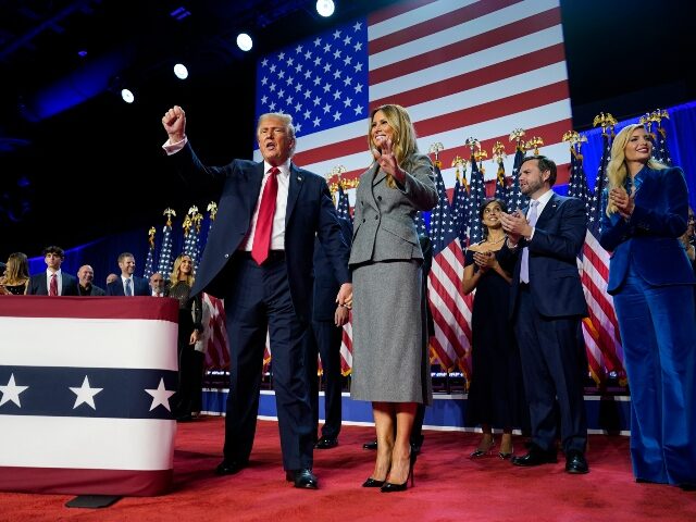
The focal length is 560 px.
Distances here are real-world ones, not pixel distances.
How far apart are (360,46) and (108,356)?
7.51 m

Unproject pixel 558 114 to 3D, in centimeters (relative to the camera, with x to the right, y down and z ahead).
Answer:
(257, -179, 683)

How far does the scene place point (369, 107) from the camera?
27.0ft

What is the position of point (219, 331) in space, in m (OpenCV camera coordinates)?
(-1.52, 0.83, 6.58)

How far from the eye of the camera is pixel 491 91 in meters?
7.34

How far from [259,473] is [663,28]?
23.7 ft

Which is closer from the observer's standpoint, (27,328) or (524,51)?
(27,328)

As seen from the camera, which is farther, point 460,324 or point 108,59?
point 108,59

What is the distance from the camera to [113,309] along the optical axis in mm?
2016

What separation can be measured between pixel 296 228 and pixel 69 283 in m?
3.89

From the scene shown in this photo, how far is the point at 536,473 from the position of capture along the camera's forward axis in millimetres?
2559

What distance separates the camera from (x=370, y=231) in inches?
90.4

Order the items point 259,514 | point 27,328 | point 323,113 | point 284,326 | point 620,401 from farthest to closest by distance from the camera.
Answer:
1. point 323,113
2. point 620,401
3. point 284,326
4. point 27,328
5. point 259,514

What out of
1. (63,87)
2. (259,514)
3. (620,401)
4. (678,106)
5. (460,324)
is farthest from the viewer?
(63,87)

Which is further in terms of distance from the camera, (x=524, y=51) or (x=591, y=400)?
(x=524, y=51)

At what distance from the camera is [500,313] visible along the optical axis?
3426 millimetres

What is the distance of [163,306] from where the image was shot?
2.03 m

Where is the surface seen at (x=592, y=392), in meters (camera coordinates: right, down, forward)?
(2.18, 1.17, 4.98)

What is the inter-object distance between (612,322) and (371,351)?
10.2 feet

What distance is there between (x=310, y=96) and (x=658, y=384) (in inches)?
291

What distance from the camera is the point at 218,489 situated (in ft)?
6.93

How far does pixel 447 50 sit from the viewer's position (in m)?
7.73

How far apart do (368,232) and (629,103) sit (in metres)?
6.14
